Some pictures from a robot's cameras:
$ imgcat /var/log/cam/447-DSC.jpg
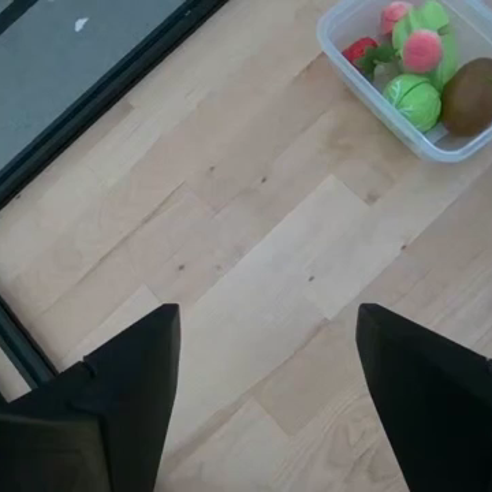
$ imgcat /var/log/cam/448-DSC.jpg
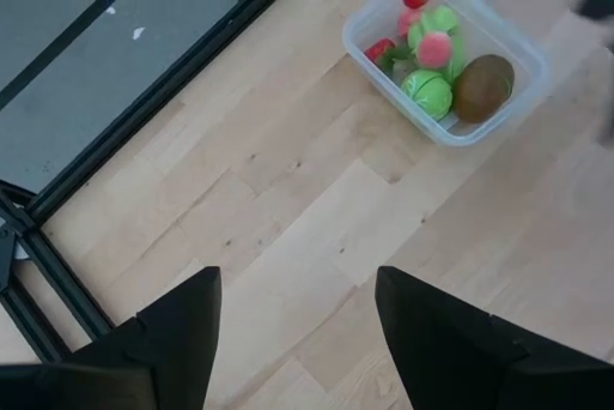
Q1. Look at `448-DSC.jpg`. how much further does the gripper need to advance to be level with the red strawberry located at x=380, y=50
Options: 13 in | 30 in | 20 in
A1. 13 in

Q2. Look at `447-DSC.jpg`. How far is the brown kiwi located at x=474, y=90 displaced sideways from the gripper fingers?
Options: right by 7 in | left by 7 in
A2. right by 7 in

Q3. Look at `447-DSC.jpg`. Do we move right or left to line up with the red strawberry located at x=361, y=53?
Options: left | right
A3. right

